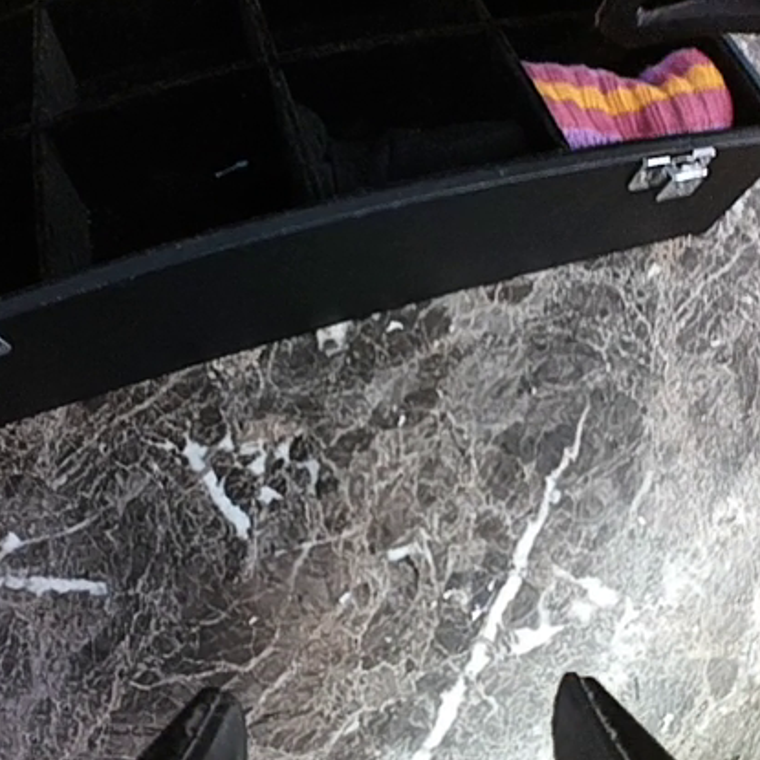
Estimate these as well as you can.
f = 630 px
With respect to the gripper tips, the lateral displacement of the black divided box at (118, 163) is 10.4 cm to the left.
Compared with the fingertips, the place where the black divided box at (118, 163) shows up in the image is higher.
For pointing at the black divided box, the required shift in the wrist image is up.
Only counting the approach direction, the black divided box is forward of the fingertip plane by 16.7 cm.
